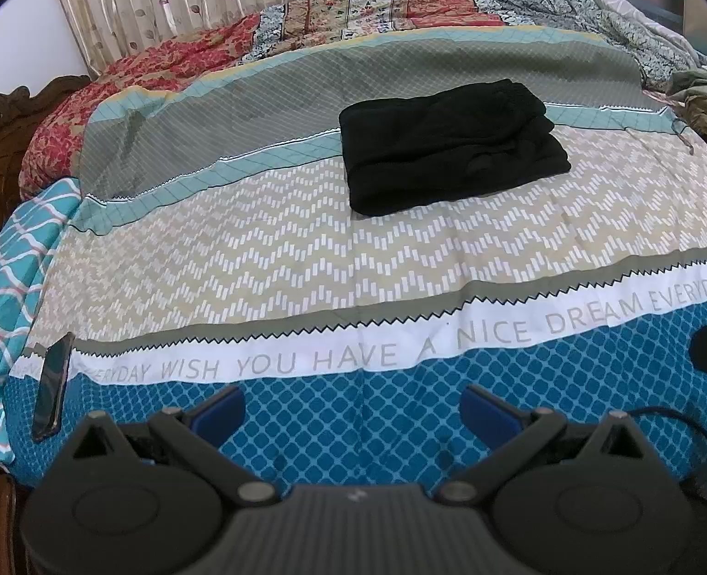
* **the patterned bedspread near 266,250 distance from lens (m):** 0.372
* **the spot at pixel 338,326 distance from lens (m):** 0.286
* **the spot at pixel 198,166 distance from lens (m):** 0.586
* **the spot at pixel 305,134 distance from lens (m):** 0.553
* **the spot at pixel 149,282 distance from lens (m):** 0.392
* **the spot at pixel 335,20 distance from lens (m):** 0.795
